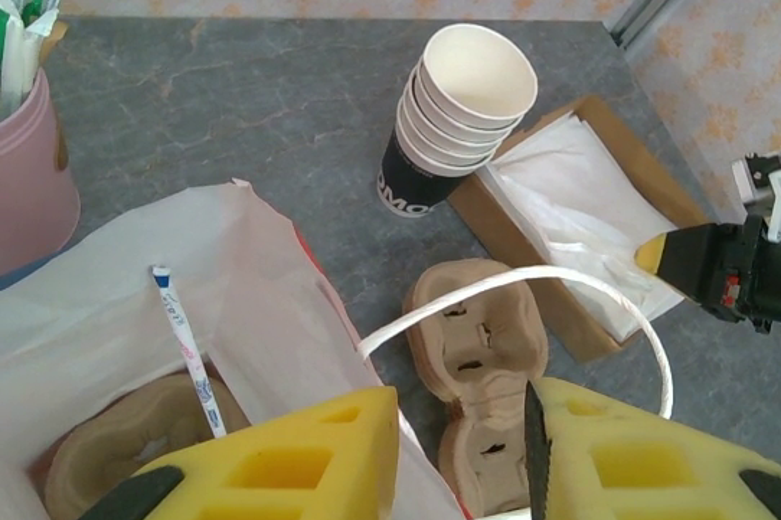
Seen from the camera, does the cup appear closer or farther than the bag seen at (84,327)? Answer: farther
is the robot hand on the right or left of the cup in this shot? Answer: left
left or right: which way does the cup go to reach the bag seen at (84,327)? Answer: left
